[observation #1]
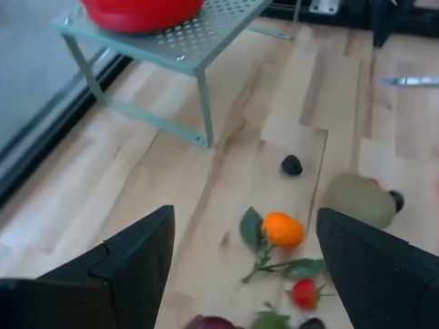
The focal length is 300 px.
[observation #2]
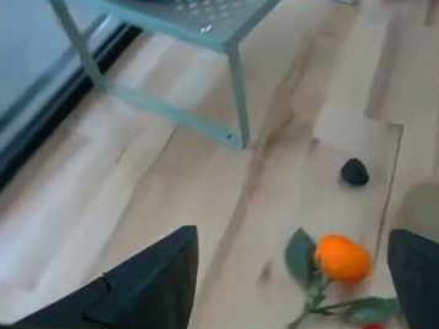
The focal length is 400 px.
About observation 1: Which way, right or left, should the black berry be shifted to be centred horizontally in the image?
Left.
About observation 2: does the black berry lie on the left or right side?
Right.
